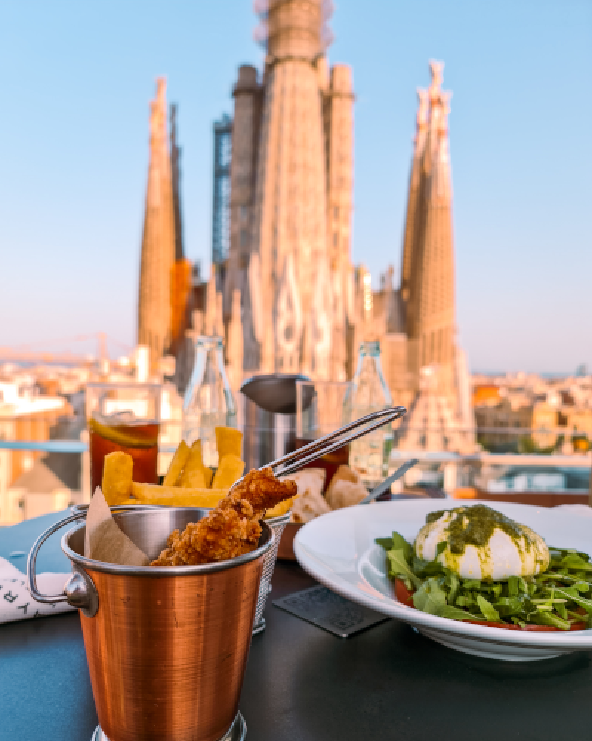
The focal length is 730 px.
Q: Relative to the camera, is the fried chicken strip at (228, 522) nearer than the glass bottle at (364, 405)? (yes/no)
A: yes
Q: How far does point (175, 608) lie from the point of view of this shot? I need it in mm. No need to be exact. Reply in plain English.
A: Roughly 337 mm from the viewpoint.
Q: Estimate the distance from the camera to the french fry at (176, 495). I need it in mm. No need to be exact. Reply in plain English.
A: 472 mm.
Q: How far off is point (579, 538) from whoever took this picture? I need it in mm. No need to be exact. Reply in plain English.
A: Close to 600 mm.
Q: Tell which is farther away: point (151, 544) or point (530, 559). Reply in plain English.
A: Point (530, 559) is the farther one.
Q: Give me the direct distance from the glass bottle at (364, 405) to point (579, 538). I need it in mm. No need to be exact. Reply in plain English.
A: Approximately 310 mm.
